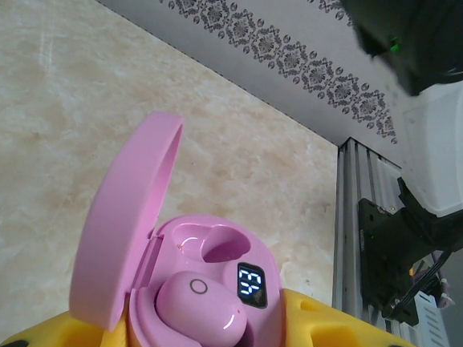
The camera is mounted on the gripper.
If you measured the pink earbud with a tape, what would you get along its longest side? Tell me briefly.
It measures roughly 2.0 cm.
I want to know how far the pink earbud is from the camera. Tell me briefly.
6.7 cm.
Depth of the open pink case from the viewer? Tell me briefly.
8.6 cm from the camera.
